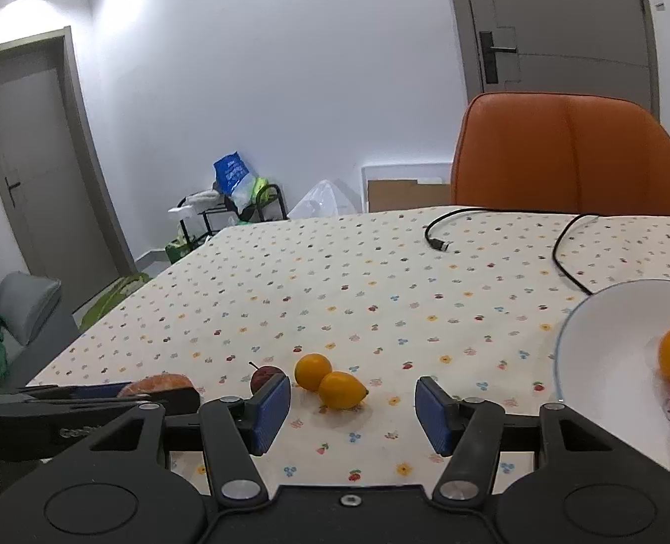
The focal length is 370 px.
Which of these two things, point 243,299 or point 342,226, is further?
point 342,226

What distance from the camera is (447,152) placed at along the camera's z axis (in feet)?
5.05

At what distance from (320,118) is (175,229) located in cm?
134.0

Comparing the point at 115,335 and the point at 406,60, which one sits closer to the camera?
the point at 115,335

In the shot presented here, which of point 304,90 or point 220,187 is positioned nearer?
point 304,90

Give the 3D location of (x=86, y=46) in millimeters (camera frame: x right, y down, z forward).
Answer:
(-1773, -1632, 1835)

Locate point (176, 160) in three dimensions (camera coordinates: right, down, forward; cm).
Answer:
(-100.3, -71.2, 213.0)

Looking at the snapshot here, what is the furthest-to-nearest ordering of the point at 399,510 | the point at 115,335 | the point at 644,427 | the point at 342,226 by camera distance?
the point at 342,226
the point at 115,335
the point at 644,427
the point at 399,510

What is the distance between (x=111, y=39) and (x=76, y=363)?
2624 mm

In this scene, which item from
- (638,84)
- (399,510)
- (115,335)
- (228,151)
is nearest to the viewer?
(399,510)

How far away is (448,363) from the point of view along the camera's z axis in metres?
0.23

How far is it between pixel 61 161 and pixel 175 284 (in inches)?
96.09

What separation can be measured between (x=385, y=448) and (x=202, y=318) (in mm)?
236

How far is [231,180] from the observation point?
1.82 metres

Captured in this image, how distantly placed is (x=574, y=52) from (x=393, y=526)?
1.69 meters

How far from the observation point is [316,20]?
1.44 meters

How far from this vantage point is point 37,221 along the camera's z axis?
73.65 inches

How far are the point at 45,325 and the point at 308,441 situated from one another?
1.54 meters

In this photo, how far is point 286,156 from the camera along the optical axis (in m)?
1.84

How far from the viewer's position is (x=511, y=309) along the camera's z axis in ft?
0.88

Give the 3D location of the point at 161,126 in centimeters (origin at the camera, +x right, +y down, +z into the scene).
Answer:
(-109.5, -92.7, 204.3)

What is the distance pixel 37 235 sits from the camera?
1.88 meters

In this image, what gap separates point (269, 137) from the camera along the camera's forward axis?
182.6 centimetres
